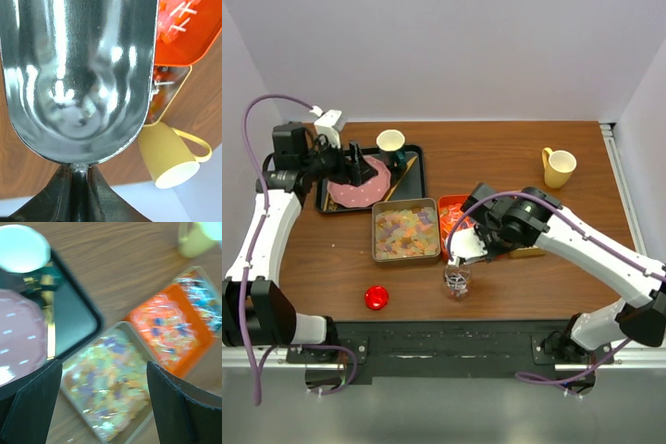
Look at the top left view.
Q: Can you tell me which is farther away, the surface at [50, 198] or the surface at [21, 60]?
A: The surface at [21, 60]
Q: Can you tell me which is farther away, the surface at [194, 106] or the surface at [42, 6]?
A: The surface at [194, 106]
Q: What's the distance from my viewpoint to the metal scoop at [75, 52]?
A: ~0.124 metres
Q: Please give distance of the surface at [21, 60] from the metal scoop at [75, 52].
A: ~0.024 metres
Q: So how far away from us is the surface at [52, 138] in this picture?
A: ~0.129 metres
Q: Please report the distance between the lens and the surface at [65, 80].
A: ~0.126 metres
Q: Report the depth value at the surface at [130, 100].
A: ~0.133 metres
